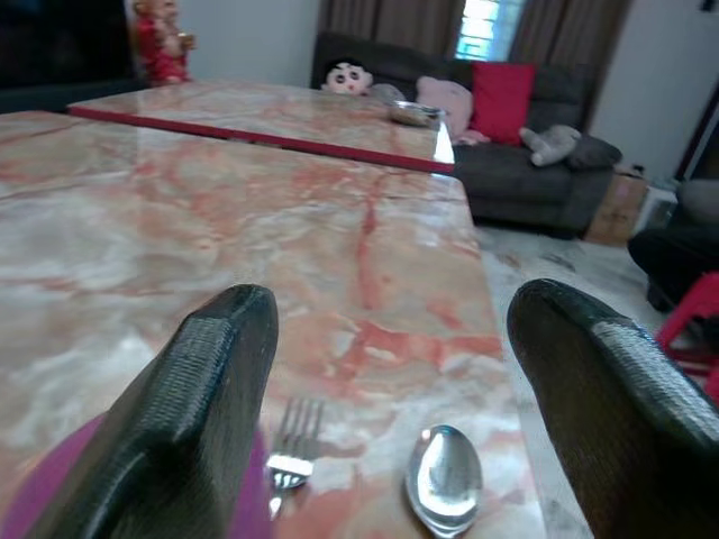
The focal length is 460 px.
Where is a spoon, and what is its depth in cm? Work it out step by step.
Position in the image: (446, 489)
Edge pixels: (404, 481), (481, 481)
Span in pixels = 481 - 404 = 77 px
True span ≈ 4.1 cm
Depth = focal length · true span / span in pixels = 460 · 4.1 / 77 = 24.5 cm
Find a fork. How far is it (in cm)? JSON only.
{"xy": [294, 444], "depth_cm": 26.5}
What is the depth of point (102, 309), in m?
0.357
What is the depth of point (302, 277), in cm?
44.3
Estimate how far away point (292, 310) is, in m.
0.390
